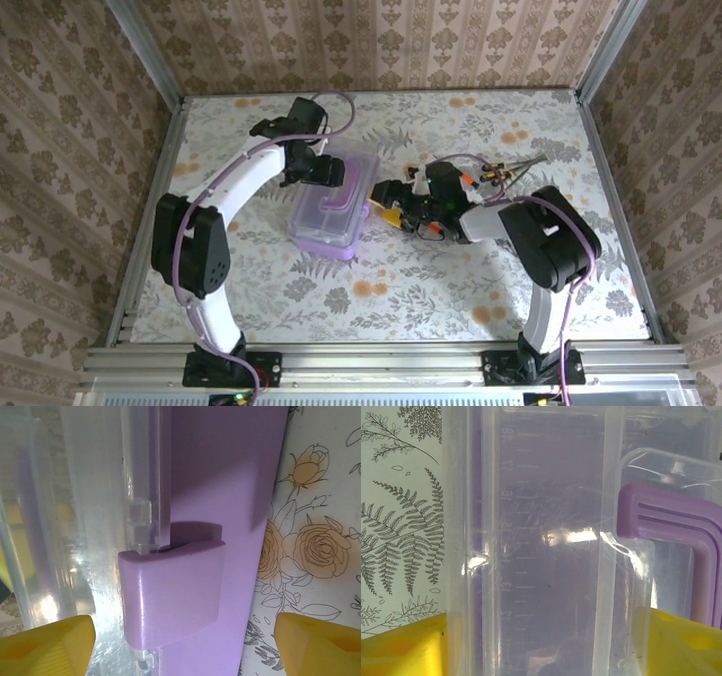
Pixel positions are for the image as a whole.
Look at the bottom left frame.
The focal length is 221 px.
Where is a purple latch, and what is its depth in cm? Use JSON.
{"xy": [171, 591], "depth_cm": 8.7}
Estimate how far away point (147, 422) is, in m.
0.068
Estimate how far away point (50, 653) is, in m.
0.065
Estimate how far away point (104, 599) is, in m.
0.105
